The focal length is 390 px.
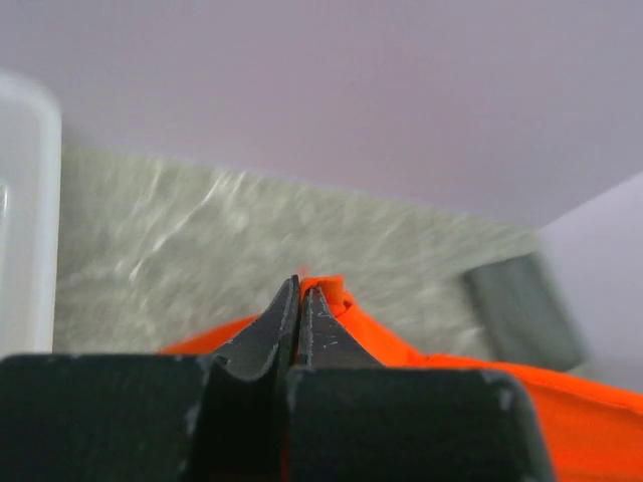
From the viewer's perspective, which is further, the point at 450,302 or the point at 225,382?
the point at 450,302

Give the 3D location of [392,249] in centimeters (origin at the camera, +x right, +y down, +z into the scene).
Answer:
(11.0, 0.9, 60.1)

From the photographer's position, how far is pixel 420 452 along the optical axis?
2.9cm

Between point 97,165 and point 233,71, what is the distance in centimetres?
18.8

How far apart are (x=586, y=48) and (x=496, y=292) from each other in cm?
36.7

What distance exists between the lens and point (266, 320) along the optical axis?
102mm

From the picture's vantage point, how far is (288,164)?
534 millimetres

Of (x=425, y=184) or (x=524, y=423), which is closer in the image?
(x=524, y=423)

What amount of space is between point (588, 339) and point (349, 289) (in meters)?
0.555

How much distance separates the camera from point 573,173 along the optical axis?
672mm

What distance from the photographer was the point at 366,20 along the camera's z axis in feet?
1.196

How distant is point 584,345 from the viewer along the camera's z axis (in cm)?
75.8

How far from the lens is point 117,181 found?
43.8cm

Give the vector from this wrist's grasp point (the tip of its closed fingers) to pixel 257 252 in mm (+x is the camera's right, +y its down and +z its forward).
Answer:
(-71, -7, 335)

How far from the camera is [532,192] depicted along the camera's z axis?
0.712 metres

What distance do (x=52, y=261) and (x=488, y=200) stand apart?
2.192ft

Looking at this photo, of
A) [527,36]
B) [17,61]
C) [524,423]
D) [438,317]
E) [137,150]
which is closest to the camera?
[524,423]

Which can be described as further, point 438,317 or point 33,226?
point 438,317

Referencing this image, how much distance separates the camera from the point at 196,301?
1.375 feet

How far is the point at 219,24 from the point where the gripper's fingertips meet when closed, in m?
0.301

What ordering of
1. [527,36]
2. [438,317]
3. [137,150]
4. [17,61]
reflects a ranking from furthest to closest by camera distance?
[438,317], [137,150], [527,36], [17,61]

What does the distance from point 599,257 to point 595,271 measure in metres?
0.029

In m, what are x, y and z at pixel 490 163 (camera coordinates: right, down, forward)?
(0.265, -0.125, 0.609)

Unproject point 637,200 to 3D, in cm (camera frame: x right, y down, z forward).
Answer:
(58.2, -7.9, 71.2)

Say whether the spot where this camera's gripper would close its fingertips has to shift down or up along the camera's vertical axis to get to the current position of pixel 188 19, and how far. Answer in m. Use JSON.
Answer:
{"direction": "up", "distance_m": 0.212}

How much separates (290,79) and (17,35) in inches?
9.39

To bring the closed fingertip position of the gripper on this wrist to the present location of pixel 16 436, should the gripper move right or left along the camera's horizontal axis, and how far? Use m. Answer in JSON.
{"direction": "left", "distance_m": 0.018}
